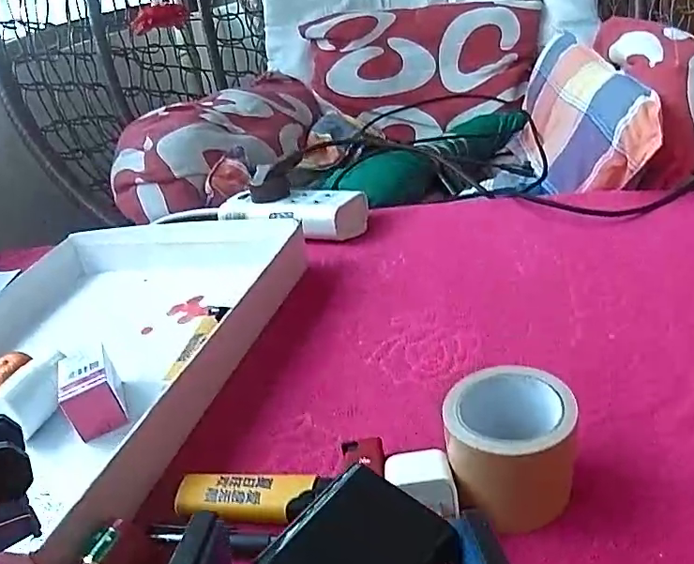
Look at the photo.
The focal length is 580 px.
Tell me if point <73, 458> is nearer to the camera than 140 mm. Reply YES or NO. NO
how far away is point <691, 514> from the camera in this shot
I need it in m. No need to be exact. 0.19 m
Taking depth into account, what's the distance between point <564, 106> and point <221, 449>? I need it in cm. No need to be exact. 49 cm
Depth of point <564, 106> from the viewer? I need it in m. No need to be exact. 0.56 m
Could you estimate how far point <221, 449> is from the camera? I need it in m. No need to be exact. 0.29 m
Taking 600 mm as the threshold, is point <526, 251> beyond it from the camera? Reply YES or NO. NO
